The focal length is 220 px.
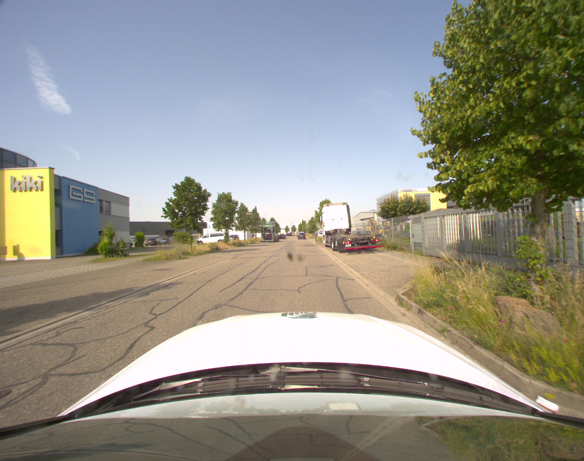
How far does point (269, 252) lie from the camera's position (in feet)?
53.4

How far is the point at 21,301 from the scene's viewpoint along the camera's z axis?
5.38m

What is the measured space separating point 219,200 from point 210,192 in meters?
7.04

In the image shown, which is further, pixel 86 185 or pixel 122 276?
pixel 86 185

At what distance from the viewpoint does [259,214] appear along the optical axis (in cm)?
3951

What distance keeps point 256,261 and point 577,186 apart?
10.7 metres

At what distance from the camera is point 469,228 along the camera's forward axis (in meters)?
8.06

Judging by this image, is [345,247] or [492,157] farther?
[345,247]

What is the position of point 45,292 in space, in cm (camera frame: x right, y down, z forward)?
(-702, 175, 611)

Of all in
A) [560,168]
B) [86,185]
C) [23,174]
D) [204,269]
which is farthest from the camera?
[86,185]

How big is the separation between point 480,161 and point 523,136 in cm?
44

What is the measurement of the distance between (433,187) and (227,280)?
20.1 ft

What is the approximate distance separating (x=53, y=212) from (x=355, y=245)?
905 inches

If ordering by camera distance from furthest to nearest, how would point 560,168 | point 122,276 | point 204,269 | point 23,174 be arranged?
1. point 23,174
2. point 204,269
3. point 122,276
4. point 560,168

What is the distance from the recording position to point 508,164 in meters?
2.50

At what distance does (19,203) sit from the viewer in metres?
17.0

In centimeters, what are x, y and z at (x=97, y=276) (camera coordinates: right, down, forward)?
(-756, 178, 832)

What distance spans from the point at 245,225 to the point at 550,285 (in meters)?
30.0

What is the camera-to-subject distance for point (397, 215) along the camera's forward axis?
1816cm

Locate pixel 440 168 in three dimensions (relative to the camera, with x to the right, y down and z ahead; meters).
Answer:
(2.03, -0.85, 3.08)

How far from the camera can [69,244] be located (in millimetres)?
19129

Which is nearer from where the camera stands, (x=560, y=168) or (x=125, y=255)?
(x=560, y=168)

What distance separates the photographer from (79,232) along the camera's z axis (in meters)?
20.3
